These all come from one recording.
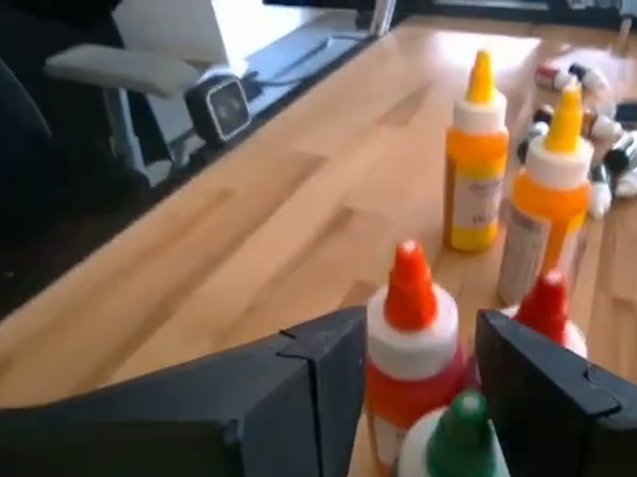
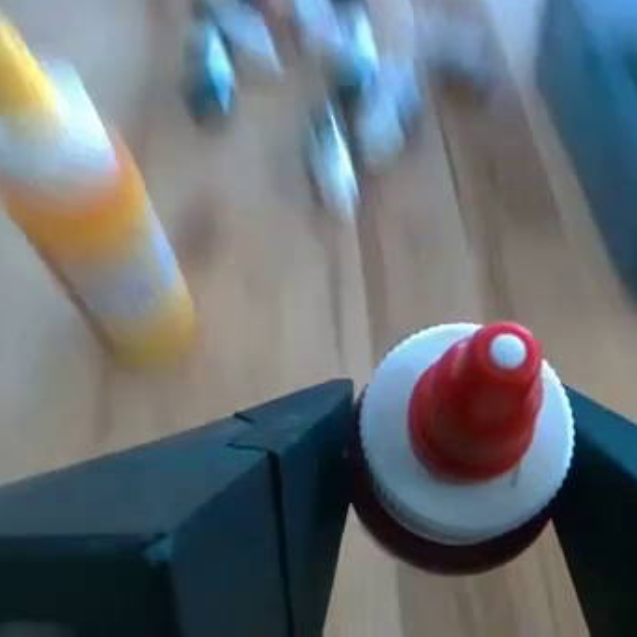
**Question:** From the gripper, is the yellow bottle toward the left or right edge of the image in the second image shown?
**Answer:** left

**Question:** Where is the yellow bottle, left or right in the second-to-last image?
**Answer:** right

